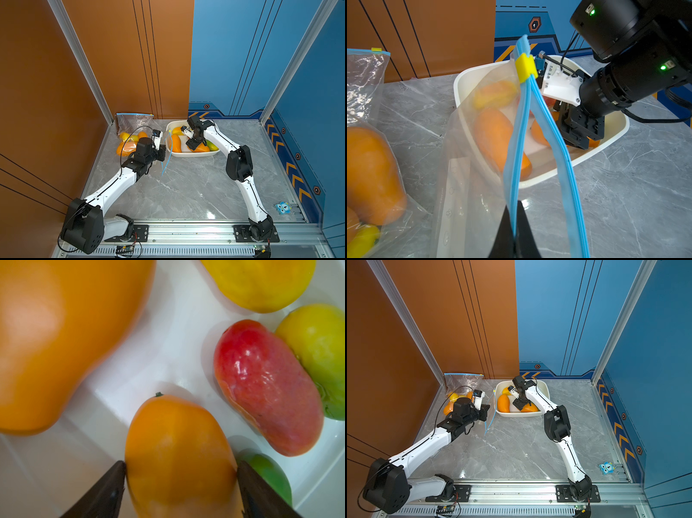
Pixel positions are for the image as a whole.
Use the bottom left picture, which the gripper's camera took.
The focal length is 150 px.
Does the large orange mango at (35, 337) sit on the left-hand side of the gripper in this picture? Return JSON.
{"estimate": true}
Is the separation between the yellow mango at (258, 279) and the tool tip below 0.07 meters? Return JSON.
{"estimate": false}
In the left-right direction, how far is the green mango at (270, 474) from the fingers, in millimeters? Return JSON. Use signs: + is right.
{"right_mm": 72}
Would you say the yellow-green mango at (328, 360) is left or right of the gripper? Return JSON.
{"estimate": "right"}
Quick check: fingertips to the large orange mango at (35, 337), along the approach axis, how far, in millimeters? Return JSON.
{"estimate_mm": 6}
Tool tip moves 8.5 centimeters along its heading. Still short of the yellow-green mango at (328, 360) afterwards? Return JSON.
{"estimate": false}
